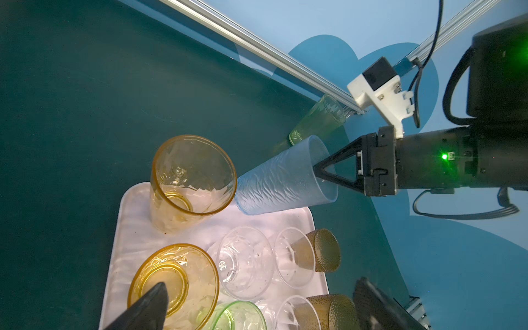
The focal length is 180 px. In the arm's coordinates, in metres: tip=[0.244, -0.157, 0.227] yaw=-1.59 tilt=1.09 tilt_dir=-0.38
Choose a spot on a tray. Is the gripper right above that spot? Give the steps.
Tray: pixel (138, 239)
Going straight down, the gripper lands at: (170, 292)
Gap right in the picture ≈ -0.052 m
Gap up in the picture ≈ 0.056 m
Picture right, in the arm's axes = (cos(yaw), sin(yaw)) = (cos(-1.59), sin(-1.59)) = (-0.019, -1.000)
Picture up, in the arm's axes = (-sin(yaw), cos(yaw)) = (1.000, -0.019)
Move = gap right × picture right + gap up × picture up = -0.052 × (-0.019, -1.000) + 0.056 × (1.000, -0.019) = (0.057, 0.051) m
New position = tip + move = (0.244, -0.157) + (0.057, 0.051) = (0.301, -0.106) m
Length of the move = √(0.057² + 0.051²) = 0.076 m
Lined up (within 0.02 m)? 0.076 ≥ 0.02, so no
